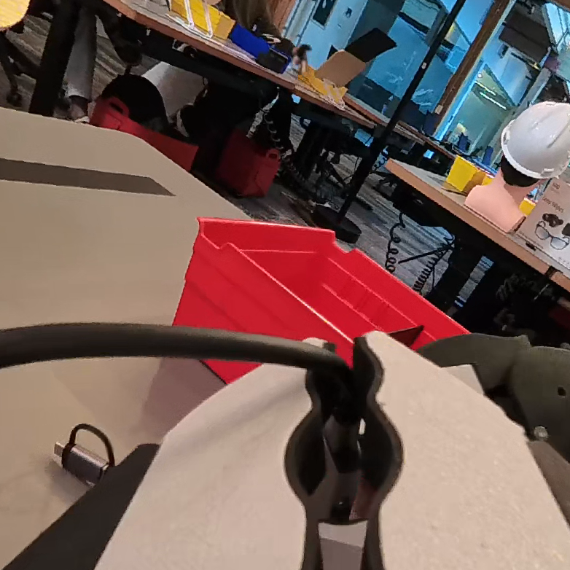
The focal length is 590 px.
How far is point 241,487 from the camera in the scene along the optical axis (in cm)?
8.2

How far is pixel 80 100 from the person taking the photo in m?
3.21

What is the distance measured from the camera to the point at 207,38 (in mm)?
2828

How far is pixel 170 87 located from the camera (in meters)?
3.71

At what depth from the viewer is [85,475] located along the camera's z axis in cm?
32.4
